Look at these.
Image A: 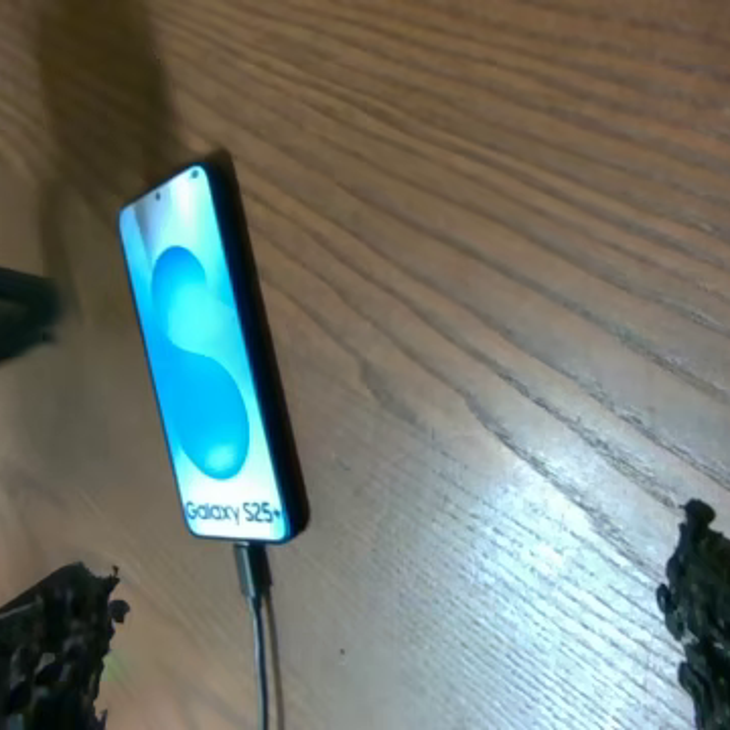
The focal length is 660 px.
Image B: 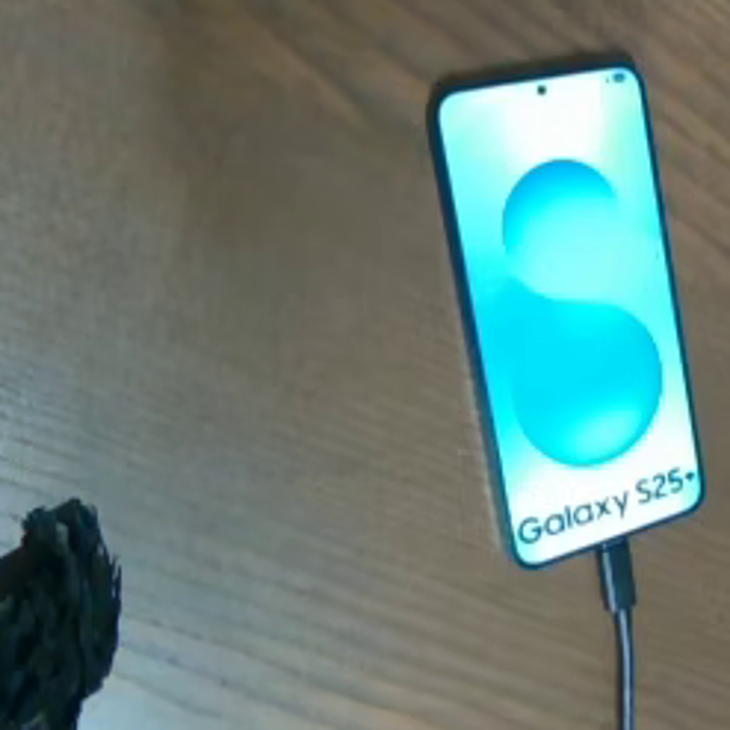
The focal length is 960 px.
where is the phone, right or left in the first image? left
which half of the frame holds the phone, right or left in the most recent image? right
